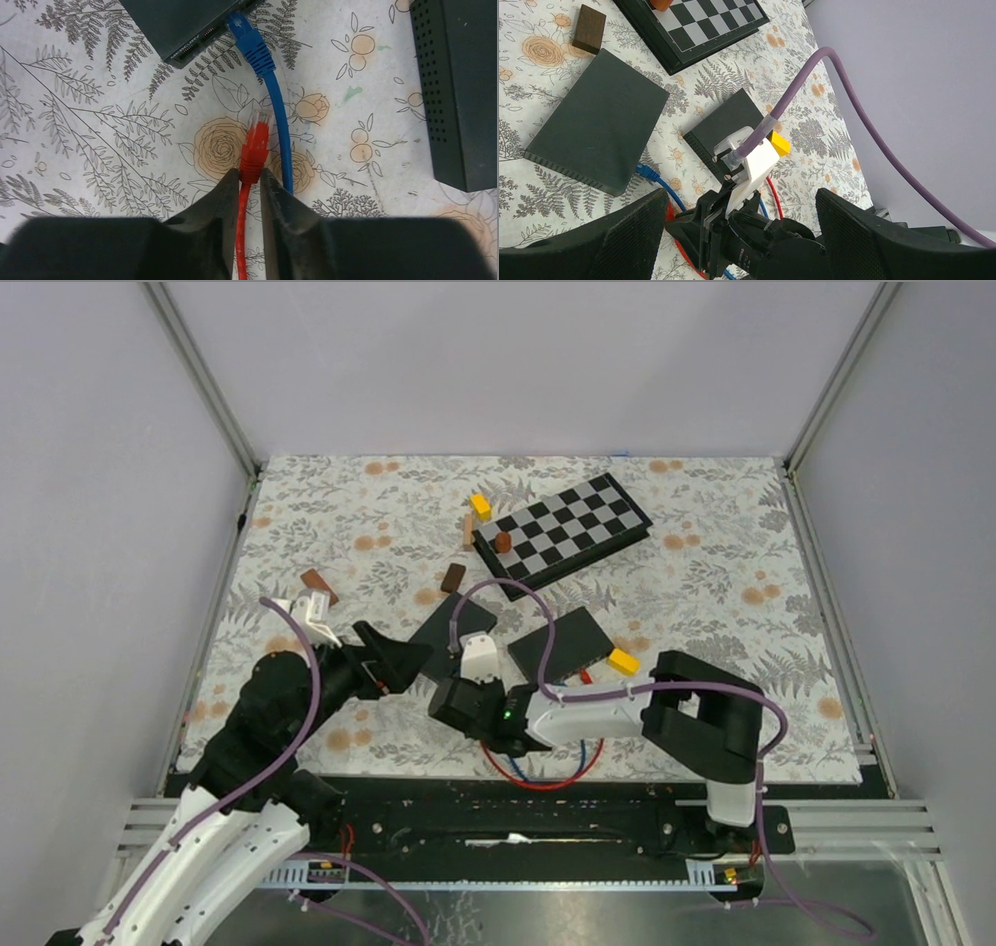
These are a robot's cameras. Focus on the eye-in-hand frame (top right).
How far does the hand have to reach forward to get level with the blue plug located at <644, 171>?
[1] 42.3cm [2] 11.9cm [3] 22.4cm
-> 2
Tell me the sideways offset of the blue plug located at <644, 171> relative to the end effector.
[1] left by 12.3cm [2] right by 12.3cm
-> 1
